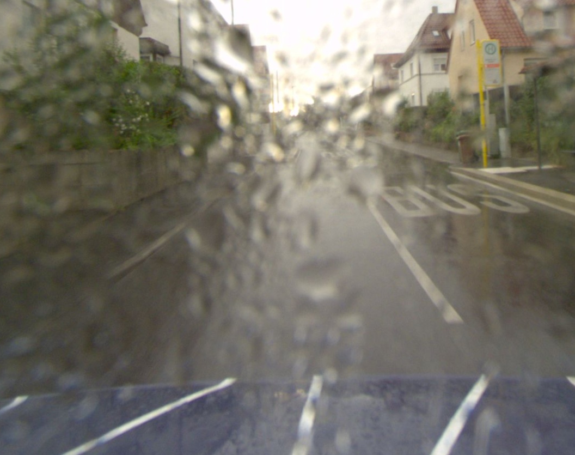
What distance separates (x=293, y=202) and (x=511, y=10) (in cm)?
1907

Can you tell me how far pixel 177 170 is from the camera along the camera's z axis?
12.6 m

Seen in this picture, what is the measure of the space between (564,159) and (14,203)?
11.8m

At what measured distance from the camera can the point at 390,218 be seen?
28.3 ft

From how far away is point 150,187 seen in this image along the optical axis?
417 inches

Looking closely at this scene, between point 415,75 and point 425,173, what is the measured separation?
455 inches

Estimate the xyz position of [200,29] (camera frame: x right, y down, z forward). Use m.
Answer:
(-4.47, -10.15, 24.41)

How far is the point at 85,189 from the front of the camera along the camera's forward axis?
8993 millimetres

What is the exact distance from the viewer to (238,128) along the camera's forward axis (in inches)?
824

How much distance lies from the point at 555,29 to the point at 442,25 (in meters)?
21.4

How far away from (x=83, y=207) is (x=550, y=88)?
14.7 m

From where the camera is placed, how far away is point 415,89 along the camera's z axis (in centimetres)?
4144

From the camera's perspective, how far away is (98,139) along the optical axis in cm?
941

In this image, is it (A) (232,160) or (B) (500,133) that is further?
(A) (232,160)

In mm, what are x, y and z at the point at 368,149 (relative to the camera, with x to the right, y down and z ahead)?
(10956, -10537, 65032)

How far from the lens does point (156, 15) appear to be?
2229cm

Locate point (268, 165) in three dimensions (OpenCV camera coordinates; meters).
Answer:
(-0.73, -2.62, 20.43)

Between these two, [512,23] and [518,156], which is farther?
[512,23]

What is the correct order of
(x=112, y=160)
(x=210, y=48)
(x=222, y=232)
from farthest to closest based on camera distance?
(x=210, y=48), (x=112, y=160), (x=222, y=232)

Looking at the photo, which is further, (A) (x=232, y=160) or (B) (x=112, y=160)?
(A) (x=232, y=160)

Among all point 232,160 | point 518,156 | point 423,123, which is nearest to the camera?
point 518,156

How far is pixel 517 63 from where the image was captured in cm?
2151

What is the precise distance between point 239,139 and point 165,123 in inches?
425
